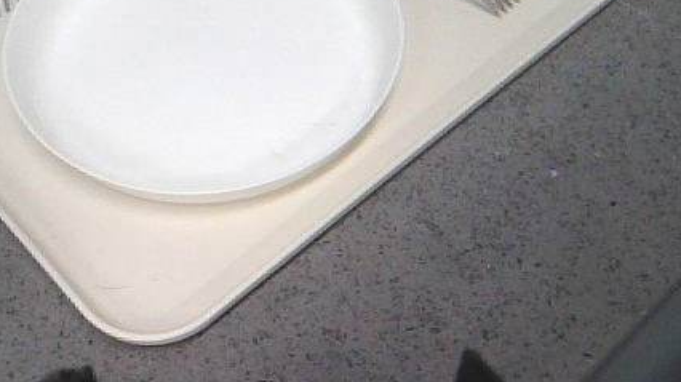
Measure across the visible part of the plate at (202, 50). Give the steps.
True size ≈ 18.3 cm
Edges: (3, 51), (402, 51)
Size in the image = 402 - 3 = 399 px
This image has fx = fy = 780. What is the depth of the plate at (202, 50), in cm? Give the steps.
Depth = focal length * true size / size in the image = 780 * 18.3 / 399 = 35.8 cm
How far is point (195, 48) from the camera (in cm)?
38.1
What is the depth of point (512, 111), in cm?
36.1
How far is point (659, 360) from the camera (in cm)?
29.9
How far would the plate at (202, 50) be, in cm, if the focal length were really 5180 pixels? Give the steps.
Depth = focal length * true size / size in the image = 5180 * 18.3 / 399 = 237.6 cm
